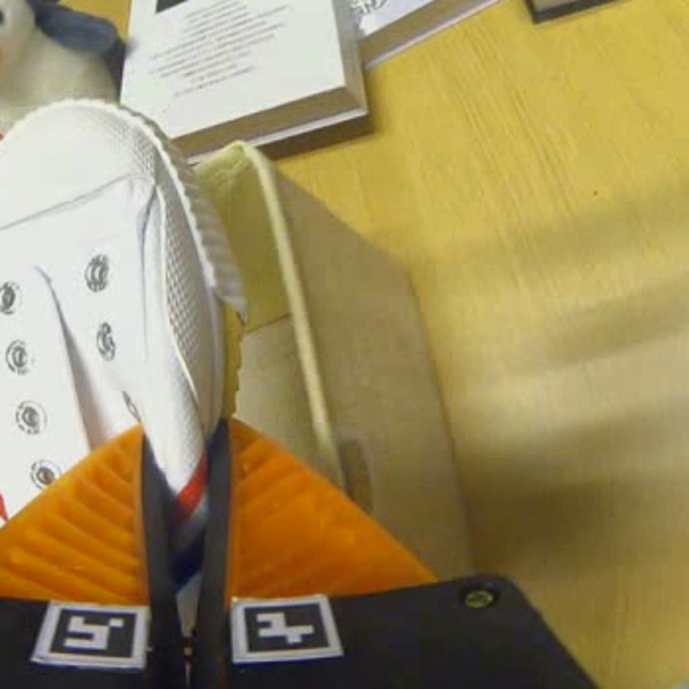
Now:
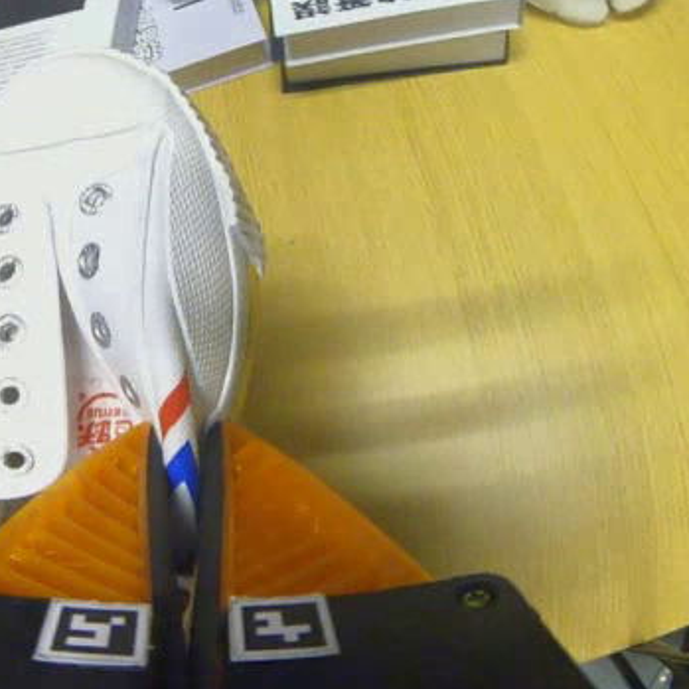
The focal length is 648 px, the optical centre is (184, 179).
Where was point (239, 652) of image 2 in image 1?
on the gripper
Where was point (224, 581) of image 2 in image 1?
on the gripper
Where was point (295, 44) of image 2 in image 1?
out of view
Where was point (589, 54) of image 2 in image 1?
out of view
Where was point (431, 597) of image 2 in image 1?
on the gripper
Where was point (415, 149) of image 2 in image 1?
out of view
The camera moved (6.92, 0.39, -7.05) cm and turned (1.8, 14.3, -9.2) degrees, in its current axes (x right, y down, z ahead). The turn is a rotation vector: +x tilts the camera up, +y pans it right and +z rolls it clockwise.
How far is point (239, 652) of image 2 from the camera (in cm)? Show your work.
Same point in image 1: it moves with the camera, so can't triangulate
Depth ≈ 5.8 cm
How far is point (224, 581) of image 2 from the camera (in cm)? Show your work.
Same point in image 1: it moves with the camera, so can't triangulate
Depth ≈ 8.0 cm
